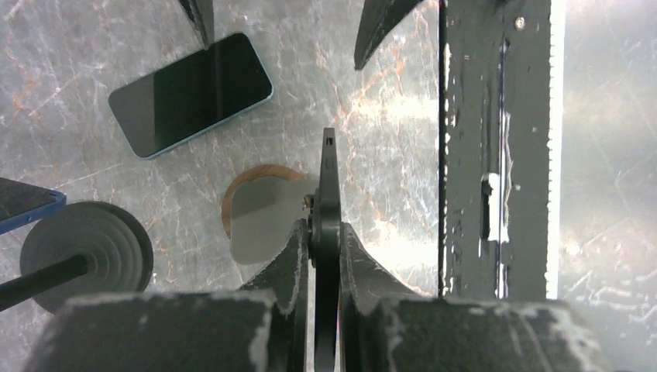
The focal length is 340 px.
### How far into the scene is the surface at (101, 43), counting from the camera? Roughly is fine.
31 cm.

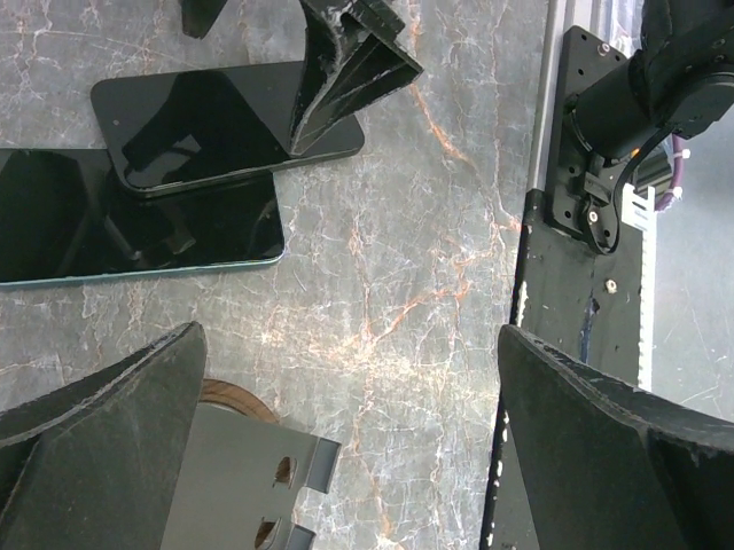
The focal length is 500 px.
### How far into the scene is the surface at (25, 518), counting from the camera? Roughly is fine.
7 cm.

